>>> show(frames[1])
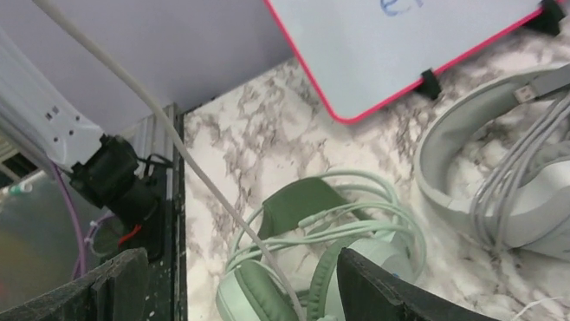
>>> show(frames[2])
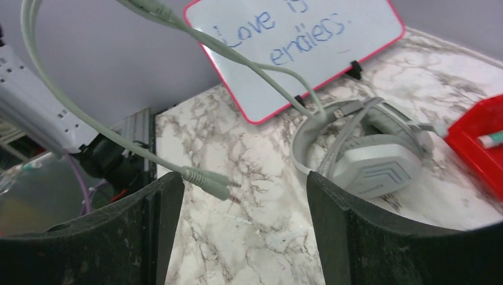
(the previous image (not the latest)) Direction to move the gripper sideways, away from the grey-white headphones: left.
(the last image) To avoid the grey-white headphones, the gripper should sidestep left.
